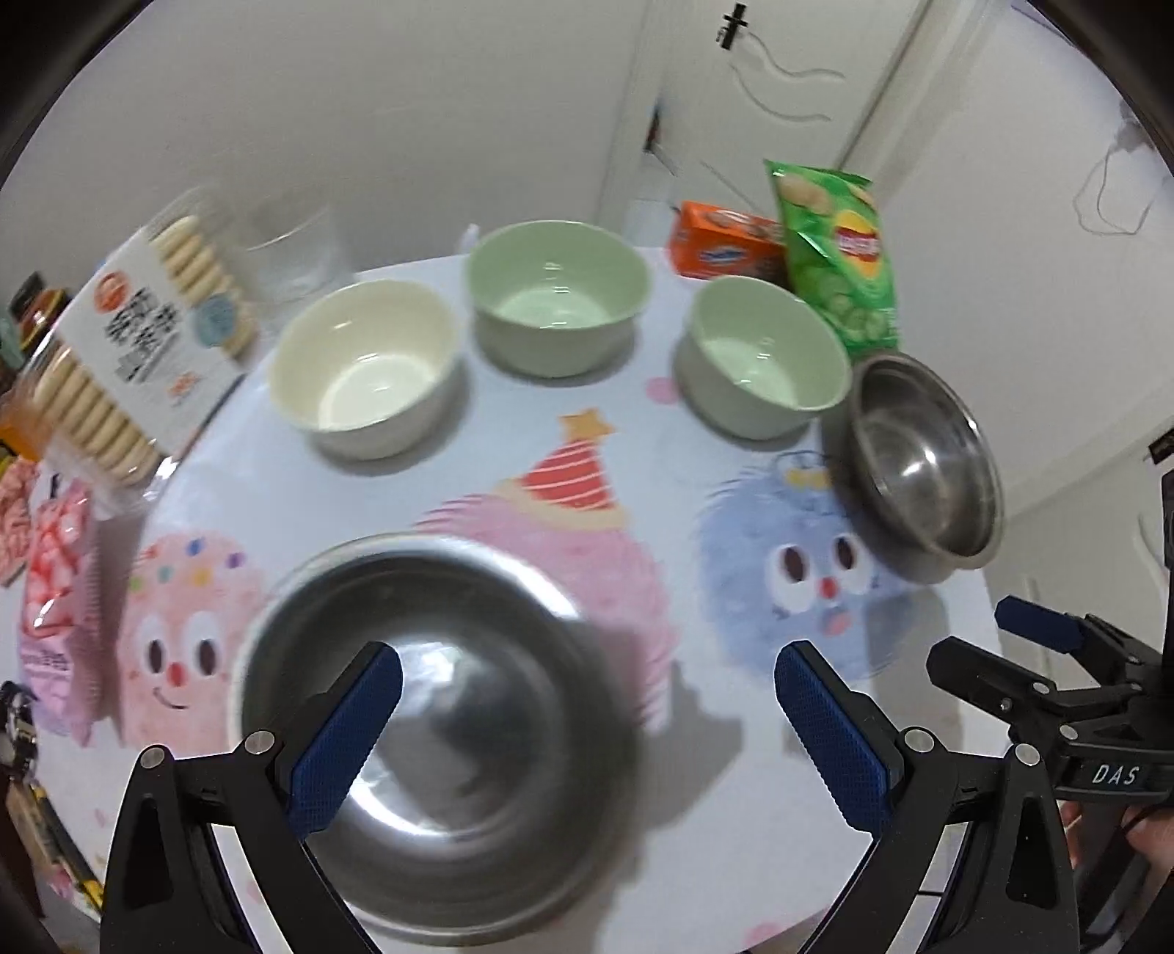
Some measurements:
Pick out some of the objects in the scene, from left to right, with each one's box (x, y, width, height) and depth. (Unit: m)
1. small stainless steel bowl: [230, 535, 407, 410], 0.193 m
2. clear drinking glass: [241, 187, 114, 117], 0.181 m
3. cream bowl: [268, 280, 192, 180], 0.272 m
4. light green bowl: [466, 221, 185, 157], 0.316 m
5. orange box: [668, 201, 117, 81], 0.314 m
6. light green bowl: [676, 277, 175, 163], 0.320 m
7. green chip bag: [766, 161, 133, 196], 0.267 m
8. small stainless steel bowl: [848, 352, 156, 217], 0.321 m

